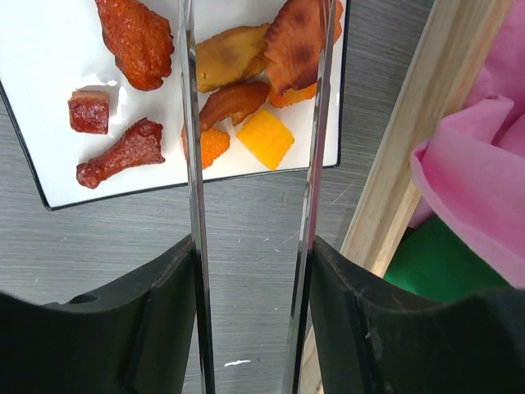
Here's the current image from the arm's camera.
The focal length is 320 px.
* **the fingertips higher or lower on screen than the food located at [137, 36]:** lower
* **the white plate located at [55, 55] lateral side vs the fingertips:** left
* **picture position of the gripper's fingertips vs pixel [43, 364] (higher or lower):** higher
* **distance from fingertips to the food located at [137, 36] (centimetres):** 12.5
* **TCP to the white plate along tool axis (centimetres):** 9.9
